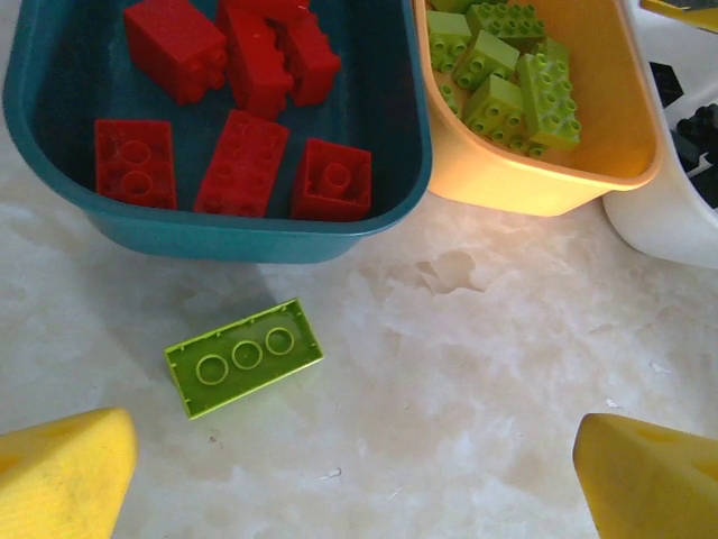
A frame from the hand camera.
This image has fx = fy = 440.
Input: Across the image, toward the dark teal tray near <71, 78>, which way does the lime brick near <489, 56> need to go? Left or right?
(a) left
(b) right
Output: a
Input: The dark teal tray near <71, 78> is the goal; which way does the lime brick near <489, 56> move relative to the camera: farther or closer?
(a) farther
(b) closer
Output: b
